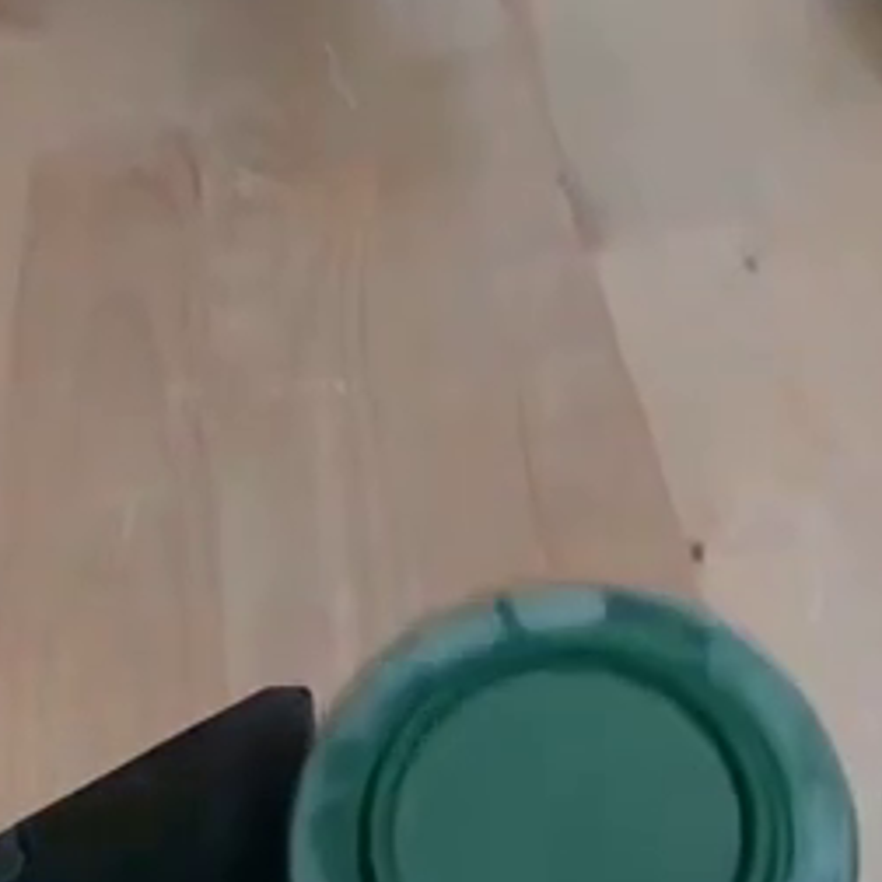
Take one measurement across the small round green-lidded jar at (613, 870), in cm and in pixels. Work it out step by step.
True size ≈ 4.4 cm
Endpoints: (291, 866), (855, 874)
Size in pixels = √((855 - 291)² + (874 - 866)²) = 564 px
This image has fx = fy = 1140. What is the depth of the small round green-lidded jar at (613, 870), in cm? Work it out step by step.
Depth = focal length · true size / size in pixels = 1140 · 4.4 / 564 = 8.9 cm
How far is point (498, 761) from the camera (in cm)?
9.3
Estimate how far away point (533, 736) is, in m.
0.094
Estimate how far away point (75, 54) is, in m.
0.345
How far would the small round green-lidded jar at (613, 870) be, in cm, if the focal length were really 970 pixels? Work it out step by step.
Depth = focal length · true size / size in pixels = 970 · 4.4 / 564 = 7.6 cm
